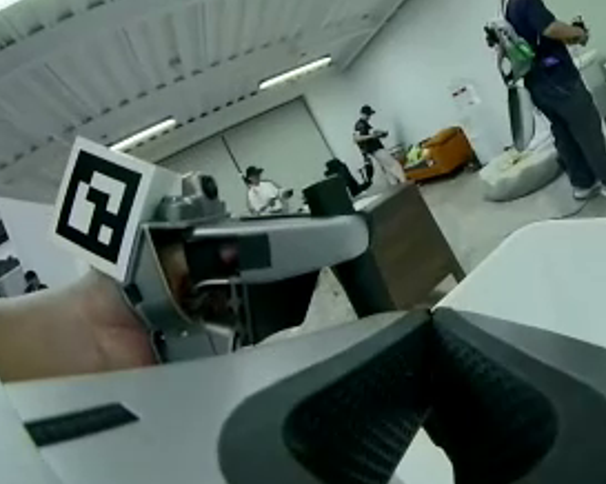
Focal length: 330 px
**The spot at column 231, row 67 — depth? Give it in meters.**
4.22 m

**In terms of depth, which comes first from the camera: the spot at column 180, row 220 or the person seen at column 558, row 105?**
the spot at column 180, row 220

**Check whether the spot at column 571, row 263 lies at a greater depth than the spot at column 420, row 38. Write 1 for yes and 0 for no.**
0

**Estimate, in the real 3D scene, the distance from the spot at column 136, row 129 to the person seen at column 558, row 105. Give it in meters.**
4.66 m

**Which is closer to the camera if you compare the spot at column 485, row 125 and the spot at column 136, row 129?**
the spot at column 485, row 125

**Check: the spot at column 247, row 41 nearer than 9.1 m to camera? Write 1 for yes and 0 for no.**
1

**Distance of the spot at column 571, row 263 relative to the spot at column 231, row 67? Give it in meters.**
4.52 m

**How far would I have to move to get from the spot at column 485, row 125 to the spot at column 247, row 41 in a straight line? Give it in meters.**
3.19 m

